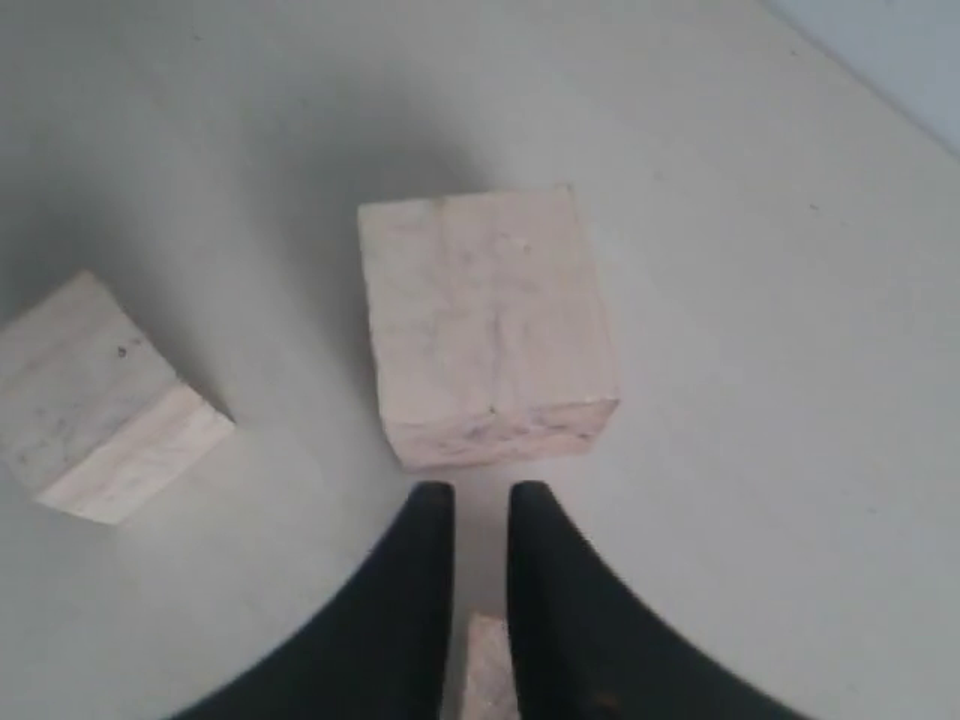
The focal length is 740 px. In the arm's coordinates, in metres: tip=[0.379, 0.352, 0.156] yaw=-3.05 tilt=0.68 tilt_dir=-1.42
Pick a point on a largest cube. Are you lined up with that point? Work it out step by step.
Largest cube: at (488, 345)
Spot straight below the gripper: (493, 558)
Error right in the picture ≈ -0.001 m
Error up in the picture ≈ 0.061 m
Picture right, in the arm's axes = (cos(yaw), sin(yaw)) = (cos(-3.05), sin(-3.05)) = (-0.996, -0.091)
Picture up, in the arm's axes = (-sin(yaw), cos(yaw)) = (0.091, -0.996)
Move = error right · picture right + error up · picture up = -0.001 · (-0.996, -0.091) + 0.061 · (0.091, -0.996) = (0.007, -0.061) m
Target = tip + move = (0.379, 0.352) + (0.007, -0.061) = (0.386, 0.291) m
Distance to move = √(0.007² + (-0.061)²) = 0.061 m
Lined up (within 0.02 m)? 0.061 ≥ 0.02, so no
